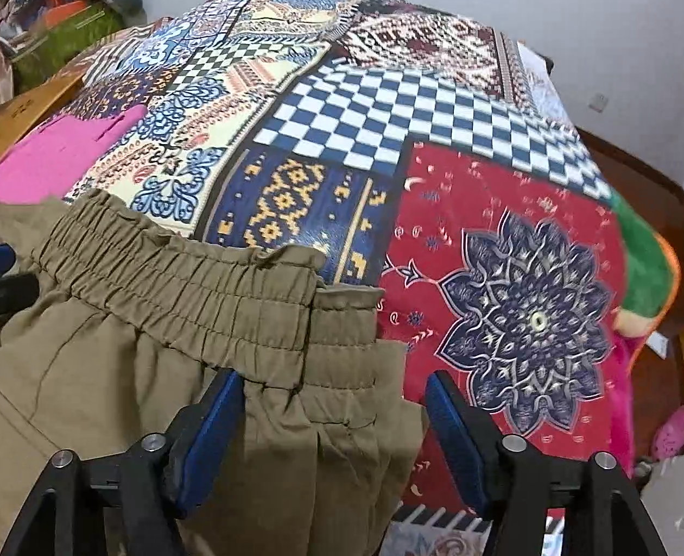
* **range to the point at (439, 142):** 8 inches
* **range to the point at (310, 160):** 7 inches
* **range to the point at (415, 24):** 12 inches
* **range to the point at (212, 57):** 14 inches
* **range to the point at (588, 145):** 49 inches
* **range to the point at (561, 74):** 41 inches
